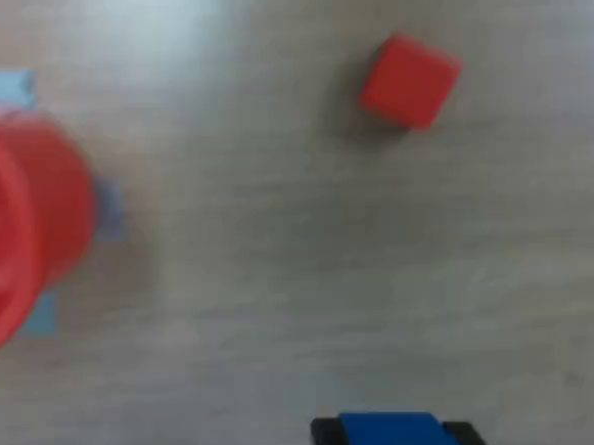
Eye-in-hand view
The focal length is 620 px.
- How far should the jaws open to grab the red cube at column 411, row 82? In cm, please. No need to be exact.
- Approximately 3 cm.
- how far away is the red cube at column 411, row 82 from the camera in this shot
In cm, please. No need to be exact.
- Approximately 21 cm.
